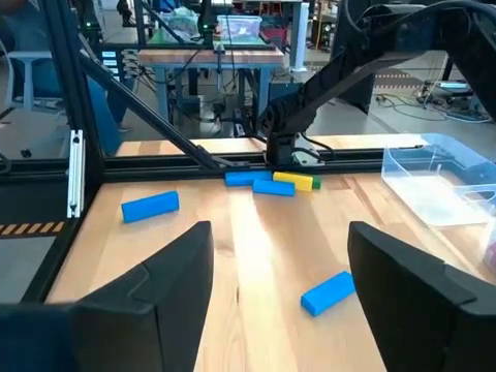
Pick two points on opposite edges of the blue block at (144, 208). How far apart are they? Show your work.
True size ≈ 8.8 cm
Opposite edges: (123, 214), (178, 199)
Apparent size = √((178 - 123)² + (214 - 199)²) = 57 px
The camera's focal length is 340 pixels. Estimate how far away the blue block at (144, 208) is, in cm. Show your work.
Distance = focal length × true size / apparent size = 340 × 8.8 / 57 = 52.5 cm
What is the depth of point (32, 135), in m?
2.69
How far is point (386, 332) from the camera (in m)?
0.08
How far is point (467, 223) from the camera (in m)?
0.55
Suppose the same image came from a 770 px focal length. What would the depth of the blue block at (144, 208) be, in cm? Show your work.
Distance = focal length × true size / apparent size = 770 × 8.8 / 57 = 118.9 cm
